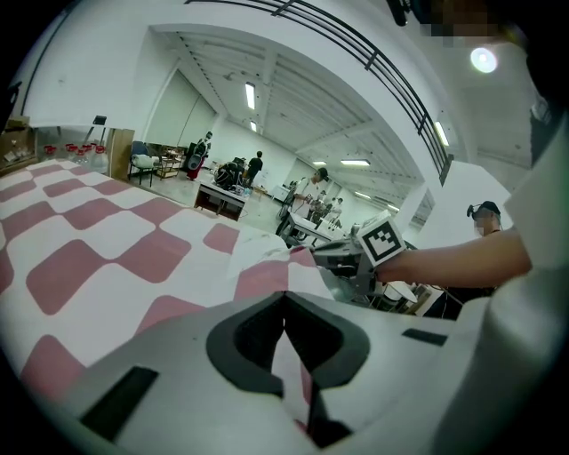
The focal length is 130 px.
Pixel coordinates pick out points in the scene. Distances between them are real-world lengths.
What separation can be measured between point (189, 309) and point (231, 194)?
1.567 meters

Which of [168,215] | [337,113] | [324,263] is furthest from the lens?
[337,113]

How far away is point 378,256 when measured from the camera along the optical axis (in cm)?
18.7

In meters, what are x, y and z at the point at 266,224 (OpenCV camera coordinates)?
(-0.429, -0.062, 3.396)

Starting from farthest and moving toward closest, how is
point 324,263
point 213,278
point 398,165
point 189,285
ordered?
1. point 398,165
2. point 324,263
3. point 213,278
4. point 189,285

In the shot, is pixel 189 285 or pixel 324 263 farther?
pixel 324 263

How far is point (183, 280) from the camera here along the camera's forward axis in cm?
11.9

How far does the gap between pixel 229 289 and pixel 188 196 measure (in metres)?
3.218

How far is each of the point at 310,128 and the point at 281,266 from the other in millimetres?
4310

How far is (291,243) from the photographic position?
6.976ft

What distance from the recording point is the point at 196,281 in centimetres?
12.7

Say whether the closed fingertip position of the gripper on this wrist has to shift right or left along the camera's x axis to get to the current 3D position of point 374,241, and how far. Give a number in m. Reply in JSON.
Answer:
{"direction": "right", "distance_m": 0.138}

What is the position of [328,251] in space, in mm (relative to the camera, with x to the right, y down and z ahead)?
(92, 49, 262)

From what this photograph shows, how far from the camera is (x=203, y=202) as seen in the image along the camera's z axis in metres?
1.676

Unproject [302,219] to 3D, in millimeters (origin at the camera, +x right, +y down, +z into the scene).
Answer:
(311, -109, 2102)

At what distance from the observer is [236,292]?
14.1 cm

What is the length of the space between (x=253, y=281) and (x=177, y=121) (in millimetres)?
4838

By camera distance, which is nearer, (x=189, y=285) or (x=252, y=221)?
(x=189, y=285)

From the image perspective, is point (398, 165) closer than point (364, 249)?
No

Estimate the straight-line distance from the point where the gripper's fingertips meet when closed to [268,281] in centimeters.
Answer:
7.8

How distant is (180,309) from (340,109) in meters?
3.141

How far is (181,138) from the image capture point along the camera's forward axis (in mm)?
3213

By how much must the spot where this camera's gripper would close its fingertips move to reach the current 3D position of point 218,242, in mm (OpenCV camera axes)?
(-114, -28, 96)

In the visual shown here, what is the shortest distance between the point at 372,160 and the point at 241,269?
4.310m

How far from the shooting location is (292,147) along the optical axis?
15.702ft

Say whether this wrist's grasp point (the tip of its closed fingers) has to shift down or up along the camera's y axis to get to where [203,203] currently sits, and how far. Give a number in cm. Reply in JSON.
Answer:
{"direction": "up", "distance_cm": 36.5}

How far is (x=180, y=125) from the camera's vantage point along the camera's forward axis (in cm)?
282.6
